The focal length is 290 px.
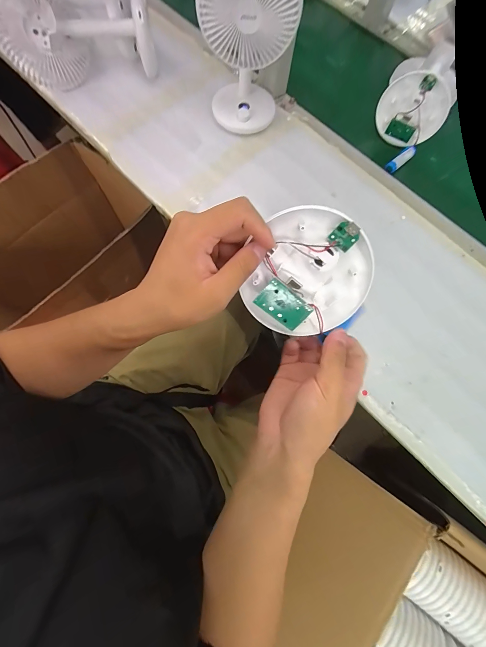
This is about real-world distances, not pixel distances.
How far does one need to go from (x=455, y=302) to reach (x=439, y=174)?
0.927 feet

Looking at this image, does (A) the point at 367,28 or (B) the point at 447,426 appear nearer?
(B) the point at 447,426

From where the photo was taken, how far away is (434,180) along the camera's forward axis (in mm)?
545

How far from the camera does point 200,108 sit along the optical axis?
19.72 inches

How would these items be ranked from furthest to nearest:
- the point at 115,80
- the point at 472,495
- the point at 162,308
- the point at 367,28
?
the point at 367,28, the point at 115,80, the point at 472,495, the point at 162,308

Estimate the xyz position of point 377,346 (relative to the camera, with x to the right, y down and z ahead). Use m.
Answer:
(0.189, 0.032, 0.403)

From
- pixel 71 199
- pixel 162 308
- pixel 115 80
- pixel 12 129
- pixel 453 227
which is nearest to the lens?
pixel 162 308

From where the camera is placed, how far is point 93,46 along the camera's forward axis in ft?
1.786

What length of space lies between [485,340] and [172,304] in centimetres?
44.3

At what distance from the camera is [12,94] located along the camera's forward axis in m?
1.027

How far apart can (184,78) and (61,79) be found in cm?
22.1

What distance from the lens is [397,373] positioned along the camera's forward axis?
15.59 inches

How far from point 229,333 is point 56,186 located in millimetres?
785

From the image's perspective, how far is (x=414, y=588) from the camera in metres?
0.472

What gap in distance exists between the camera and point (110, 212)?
102.7 centimetres

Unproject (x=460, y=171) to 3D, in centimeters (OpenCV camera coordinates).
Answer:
(39.3, -27.6, 51.7)

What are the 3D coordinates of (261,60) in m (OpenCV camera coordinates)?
(0.027, -0.378, 0.411)

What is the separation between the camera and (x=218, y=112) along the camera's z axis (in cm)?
49.4

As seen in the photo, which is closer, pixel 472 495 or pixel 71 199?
pixel 472 495

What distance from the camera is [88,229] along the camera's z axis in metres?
1.028

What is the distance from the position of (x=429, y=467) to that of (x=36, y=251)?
1188 mm

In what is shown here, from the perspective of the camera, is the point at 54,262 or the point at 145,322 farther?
the point at 54,262

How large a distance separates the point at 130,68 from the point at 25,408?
2.113 feet
